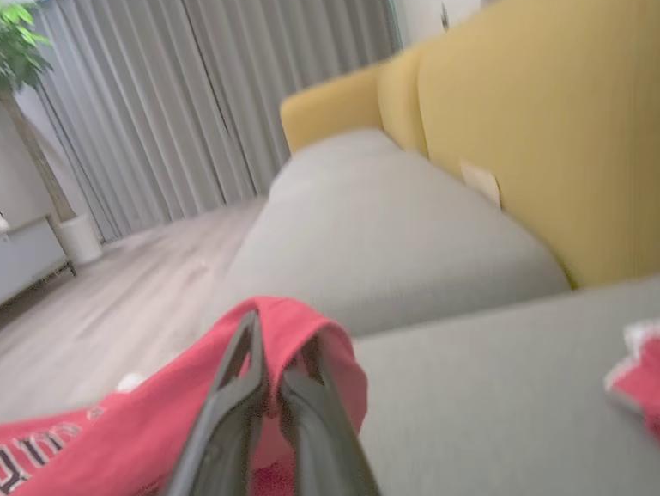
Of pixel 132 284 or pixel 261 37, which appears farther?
pixel 261 37

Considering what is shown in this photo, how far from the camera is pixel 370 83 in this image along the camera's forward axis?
272.7 centimetres

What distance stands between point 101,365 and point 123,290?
2.991ft

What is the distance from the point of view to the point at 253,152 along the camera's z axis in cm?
376.1

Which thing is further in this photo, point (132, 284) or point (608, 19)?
point (132, 284)

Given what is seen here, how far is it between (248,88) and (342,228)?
3.124 metres

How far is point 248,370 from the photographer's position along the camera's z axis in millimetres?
84

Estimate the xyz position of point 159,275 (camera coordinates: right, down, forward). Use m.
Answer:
(-0.969, 0.151, 2.294)

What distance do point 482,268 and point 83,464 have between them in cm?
57.2

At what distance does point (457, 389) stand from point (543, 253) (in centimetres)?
38.1

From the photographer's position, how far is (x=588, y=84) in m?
0.525

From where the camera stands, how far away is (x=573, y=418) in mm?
276

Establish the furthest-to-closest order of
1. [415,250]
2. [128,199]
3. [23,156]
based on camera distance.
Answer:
1. [128,199]
2. [23,156]
3. [415,250]

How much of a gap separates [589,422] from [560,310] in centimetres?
16.5

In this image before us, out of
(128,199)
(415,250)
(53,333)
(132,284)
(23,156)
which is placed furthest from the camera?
(128,199)

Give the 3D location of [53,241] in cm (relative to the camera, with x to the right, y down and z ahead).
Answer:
(-194.9, -5.5, 276.1)

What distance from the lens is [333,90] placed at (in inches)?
109.59

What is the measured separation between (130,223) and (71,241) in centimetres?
97.0

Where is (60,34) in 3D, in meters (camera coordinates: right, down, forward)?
(-2.298, -1.837, 3.465)

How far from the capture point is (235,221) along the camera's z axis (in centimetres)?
304.7

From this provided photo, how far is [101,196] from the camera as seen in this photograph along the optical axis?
3.868m

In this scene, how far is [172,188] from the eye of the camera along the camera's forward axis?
3845 millimetres

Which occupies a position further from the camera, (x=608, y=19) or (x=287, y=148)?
(x=287, y=148)
